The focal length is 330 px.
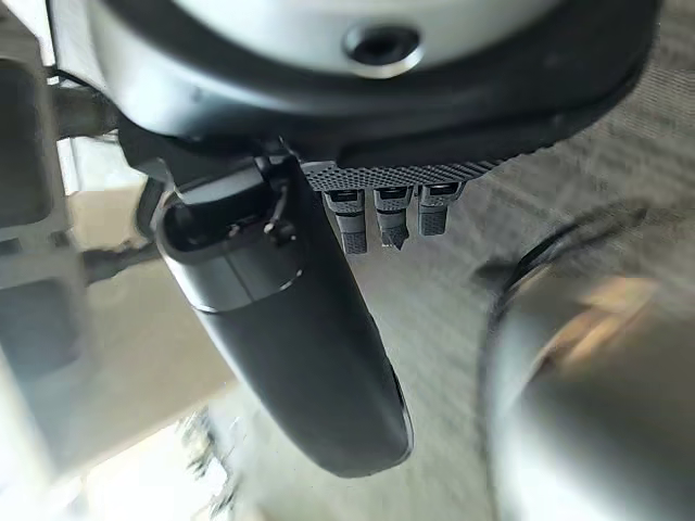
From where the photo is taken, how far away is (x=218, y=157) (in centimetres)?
6.4

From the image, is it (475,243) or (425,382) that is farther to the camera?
(425,382)

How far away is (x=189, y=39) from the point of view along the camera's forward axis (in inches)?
1.86

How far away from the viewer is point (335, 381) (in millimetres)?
77

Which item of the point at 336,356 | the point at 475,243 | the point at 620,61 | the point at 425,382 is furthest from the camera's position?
the point at 425,382

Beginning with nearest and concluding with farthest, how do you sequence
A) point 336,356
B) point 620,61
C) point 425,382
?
point 620,61 < point 336,356 < point 425,382

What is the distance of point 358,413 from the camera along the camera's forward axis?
0.083 m

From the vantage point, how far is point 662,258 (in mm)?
486

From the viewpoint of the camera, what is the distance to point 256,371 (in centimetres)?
7.3

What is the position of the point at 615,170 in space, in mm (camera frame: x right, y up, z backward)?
(407, 153, -495)

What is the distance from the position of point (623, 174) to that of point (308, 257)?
617mm

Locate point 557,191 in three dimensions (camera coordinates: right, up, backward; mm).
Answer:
(348, 132, -540)

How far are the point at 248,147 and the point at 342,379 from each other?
0.055 m

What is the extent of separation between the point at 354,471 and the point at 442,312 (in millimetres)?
671

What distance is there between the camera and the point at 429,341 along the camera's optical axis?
77.3 cm

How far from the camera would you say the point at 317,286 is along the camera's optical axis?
0.068 metres

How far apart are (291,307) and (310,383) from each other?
20 millimetres

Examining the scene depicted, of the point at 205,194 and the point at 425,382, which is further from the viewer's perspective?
the point at 425,382

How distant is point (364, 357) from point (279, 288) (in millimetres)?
28

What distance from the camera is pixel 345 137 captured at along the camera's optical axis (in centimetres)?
6.2

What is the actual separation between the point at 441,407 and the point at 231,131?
863 millimetres

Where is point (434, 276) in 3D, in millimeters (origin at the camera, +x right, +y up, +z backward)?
(194, -10, -717)

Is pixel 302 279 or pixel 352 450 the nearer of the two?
pixel 302 279
